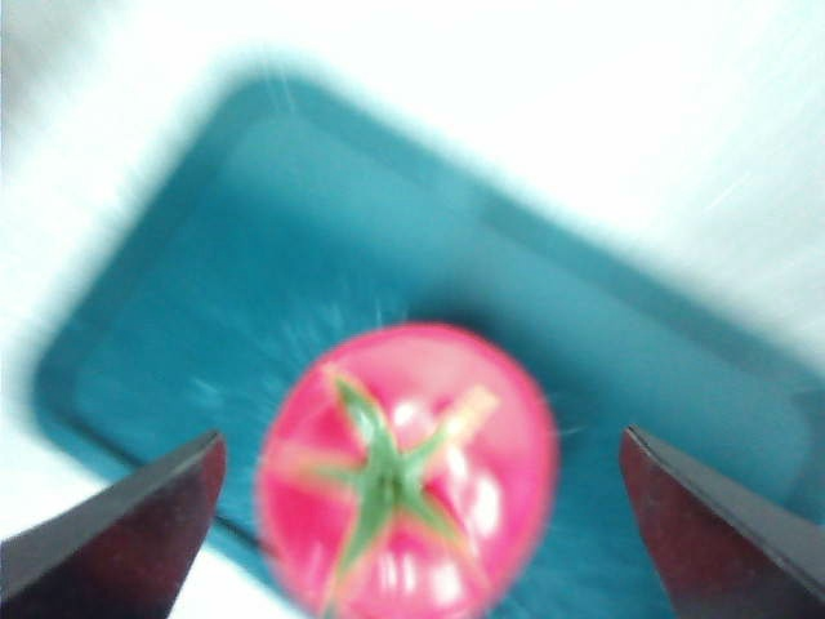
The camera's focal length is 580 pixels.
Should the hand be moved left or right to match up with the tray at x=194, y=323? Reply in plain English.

The tray at x=194, y=323? left.

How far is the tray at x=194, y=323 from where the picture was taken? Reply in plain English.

The depth is 206 millimetres.

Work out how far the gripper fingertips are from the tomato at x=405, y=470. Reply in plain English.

That's about 19 millimetres.

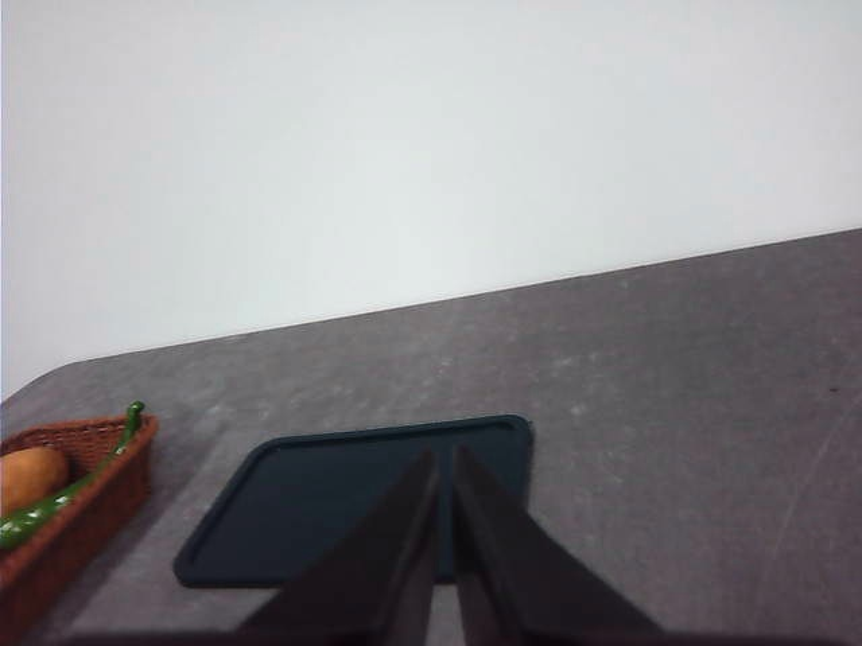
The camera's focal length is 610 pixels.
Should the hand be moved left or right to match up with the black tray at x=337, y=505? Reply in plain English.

The black tray at x=337, y=505? left.

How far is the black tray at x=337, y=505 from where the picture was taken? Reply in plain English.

The depth is 477 millimetres.

